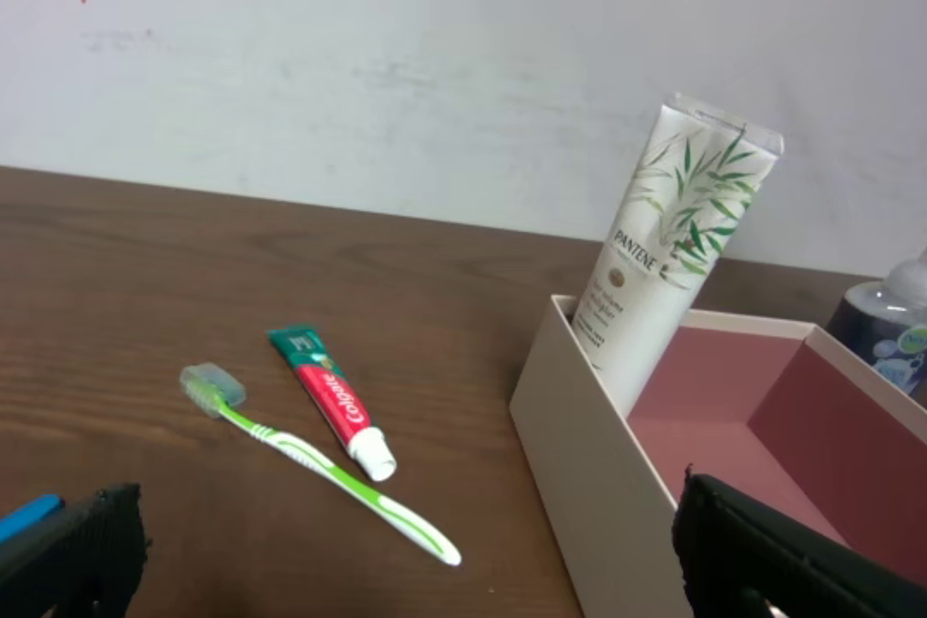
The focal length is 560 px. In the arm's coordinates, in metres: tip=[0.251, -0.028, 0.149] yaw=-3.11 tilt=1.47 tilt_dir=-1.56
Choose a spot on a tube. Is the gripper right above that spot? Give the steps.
Tube: pixel (709, 157)
Going straight down, the gripper lands: below the image
Error right in the image ≈ 0.128 m
Error up in the image ≈ 0.173 m
Image right, in the arm's axes = (cos(yaw), sin(yaw)) = (cos(-3.11), sin(-3.11)) = (-1.000, -0.032)
Image up, in the arm's axes = (-sin(yaw), cos(yaw)) = (0.032, -1.000)
Move = error right * image right + error up * image up = 0.128 * (-1.000, -0.032) + 0.173 * (0.032, -1.000) = (-0.122, -0.177) m
Goal = tip + move = (0.251, -0.028) + (-0.122, -0.177) = (0.129, -0.205) m
Length of the move = sqrt((-0.122)^2 + (-0.177)^2) = 0.215 m
Lined up (within 0.02 m)? 0.215 >= 0.02, so no
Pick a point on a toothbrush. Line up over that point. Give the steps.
Toothbrush: pixel (213, 388)
Going straight down, the gripper lands: below the image
Error right in the image ≈ -0.079 m
Error up in the image ≈ 0.188 m
Image right, in the arm's axes = (cos(yaw), sin(yaw)) = (cos(-3.11), sin(-3.11)) = (-1.000, -0.032)
Image up, in the arm's axes = (-sin(yaw), cos(yaw)) = (0.032, -1.000)
Move = error right * image right + error up * image up = -0.079 * (-1.000, -0.032) + 0.188 * (0.032, -1.000) = (0.085, -0.185) m
Goal = tip + move = (0.251, -0.028) + (0.085, -0.185) = (0.336, -0.213) m
Length of the move = sqrt(0.085^2 + (-0.185)^2) = 0.204 m
Lined up already (within 0.02 m)? 0.204 >= 0.02, so no
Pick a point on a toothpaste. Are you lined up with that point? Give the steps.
Toothpaste: pixel (297, 342)
Going straight down, the gripper lands: below the image
Error right in the image ≈ -0.039 m
Error up in the image ≈ 0.243 m
Image right, in the arm's axes = (cos(yaw), sin(yaw)) = (cos(-3.11), sin(-3.11)) = (-1.000, -0.032)
Image up, in the arm's axes = (-sin(yaw), cos(yaw)) = (0.032, -1.000)
Move = error right * image right + error up * image up = -0.039 * (-1.000, -0.032) + 0.243 * (0.032, -1.000) = (0.047, -0.242) m
Goal = tip + move = (0.251, -0.028) + (0.047, -0.242) = (0.298, -0.270) m
Length of the move = sqrt(0.047^2 + (-0.242)^2) = 0.247 m
Lined up (within 0.02 m)? 0.247 >= 0.02, so no
